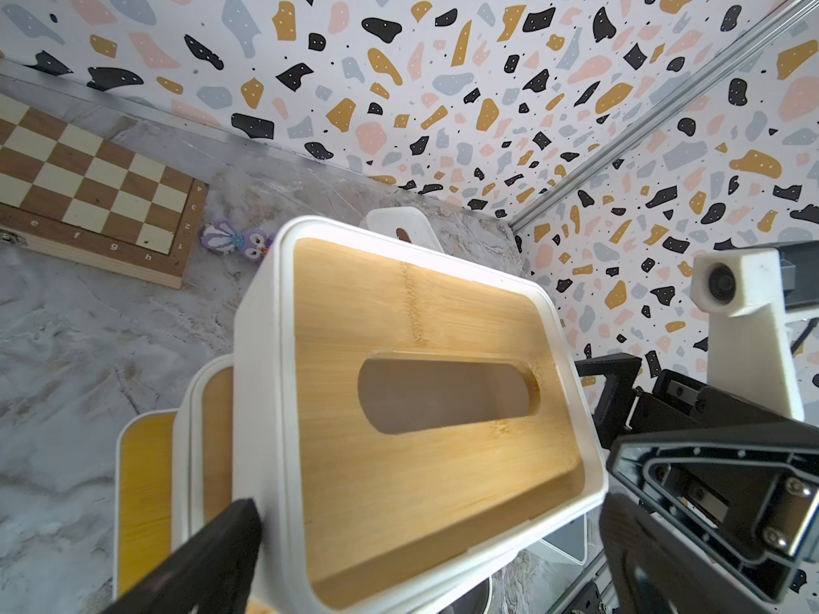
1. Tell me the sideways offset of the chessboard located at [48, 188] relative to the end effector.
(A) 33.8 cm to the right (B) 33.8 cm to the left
(B) 33.8 cm to the left
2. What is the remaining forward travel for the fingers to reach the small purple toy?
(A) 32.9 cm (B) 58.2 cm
(A) 32.9 cm
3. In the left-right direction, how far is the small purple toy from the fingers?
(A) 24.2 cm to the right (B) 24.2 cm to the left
(B) 24.2 cm to the left
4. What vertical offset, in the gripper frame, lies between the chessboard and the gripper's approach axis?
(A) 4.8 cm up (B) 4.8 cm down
(A) 4.8 cm up
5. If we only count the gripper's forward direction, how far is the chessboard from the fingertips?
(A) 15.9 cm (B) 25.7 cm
(B) 25.7 cm
